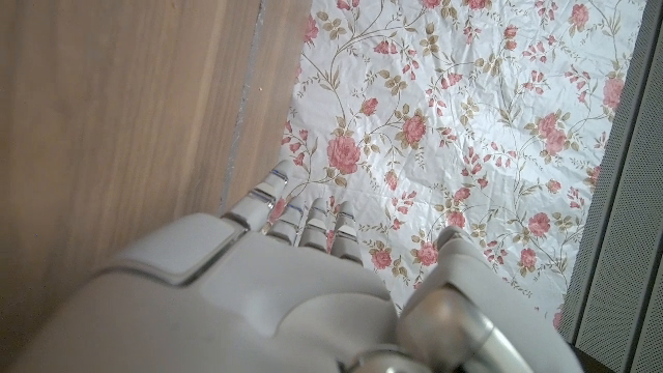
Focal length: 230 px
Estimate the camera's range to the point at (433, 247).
roughly 576 mm
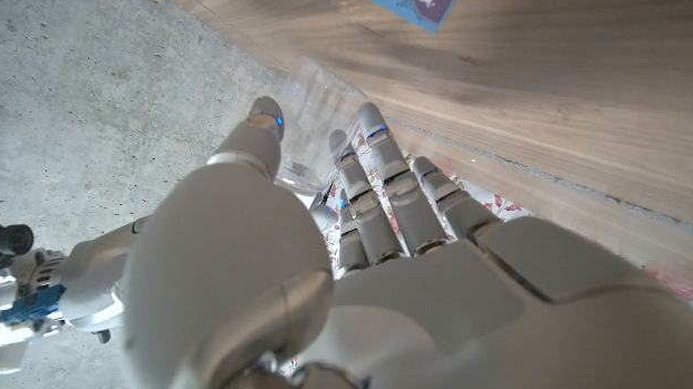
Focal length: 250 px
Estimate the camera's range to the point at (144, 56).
roughly 547 mm
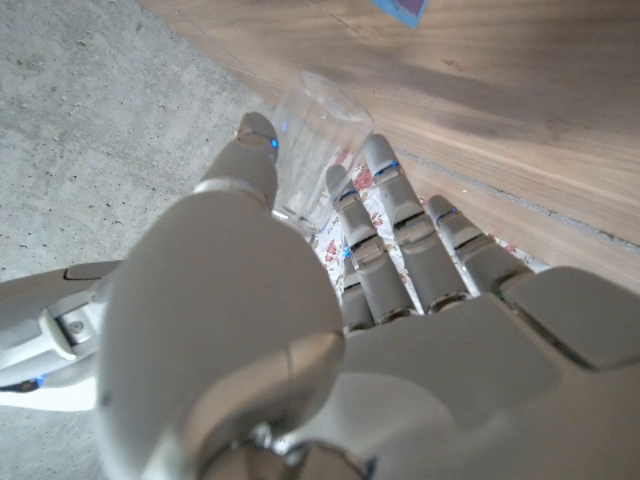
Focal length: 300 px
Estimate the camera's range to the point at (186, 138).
roughly 713 mm
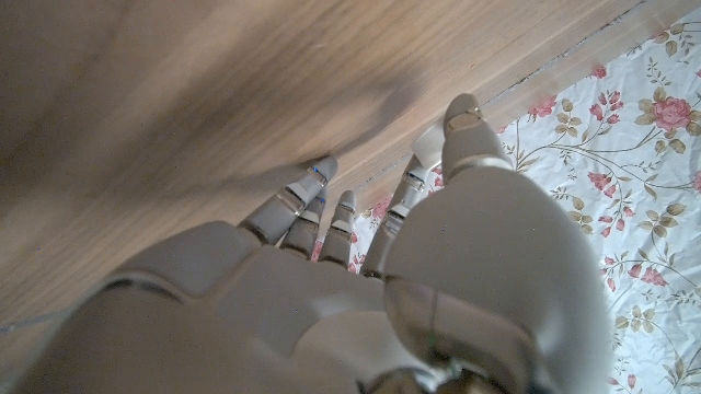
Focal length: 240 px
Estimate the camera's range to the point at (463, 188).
roughly 61 mm
